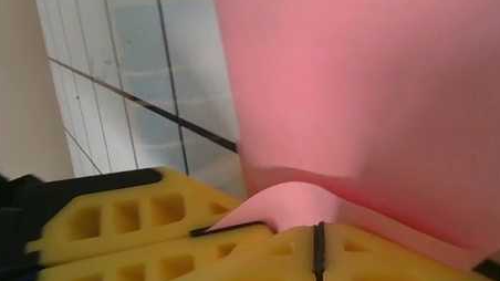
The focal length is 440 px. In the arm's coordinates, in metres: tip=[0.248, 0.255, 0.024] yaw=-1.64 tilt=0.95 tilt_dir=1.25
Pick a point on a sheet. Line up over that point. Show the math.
Sheet: at (377, 16)
Spot straight below the gripper: (360, 230)
Gap right in the picture ≈ 0.004 m
Gap up in the picture ≈ 0.048 m
Picture right, in the arm's axes = (cos(yaw), sin(yaw)) = (cos(-1.64), sin(-1.64)) = (-0.069, -0.998)
Picture up, in the arm's axes = (-sin(yaw), cos(yaw)) = (0.998, -0.069)
Move = gap right × picture right + gap up × picture up = 0.004 × (-0.069, -0.998) + 0.048 × (0.998, -0.069) = (0.048, -0.007) m
Goal = tip + move = (0.248, 0.255) + (0.048, -0.007) = (0.296, 0.248) m
Length of the move = √(0.048² + (-0.007)²) = 0.049 m
Lined up already (within 0.02 m)? 0.049 ≥ 0.02, so no
